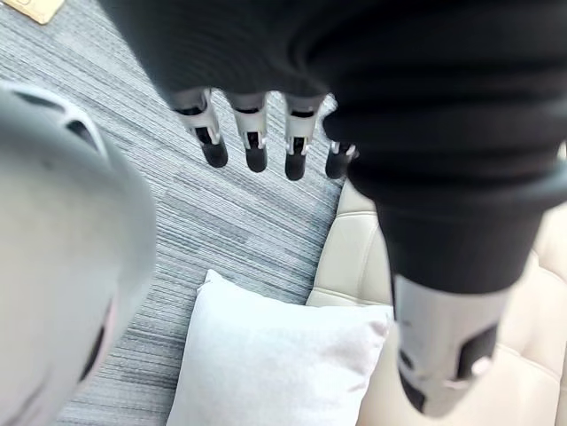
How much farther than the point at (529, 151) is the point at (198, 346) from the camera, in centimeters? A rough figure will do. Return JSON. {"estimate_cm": 42}
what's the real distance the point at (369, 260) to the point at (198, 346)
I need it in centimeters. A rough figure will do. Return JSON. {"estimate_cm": 34}
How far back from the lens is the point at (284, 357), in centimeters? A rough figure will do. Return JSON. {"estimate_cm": 35}
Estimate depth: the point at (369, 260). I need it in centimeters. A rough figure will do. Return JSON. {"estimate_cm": 51}
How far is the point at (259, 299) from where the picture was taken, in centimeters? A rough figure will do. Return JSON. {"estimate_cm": 47}
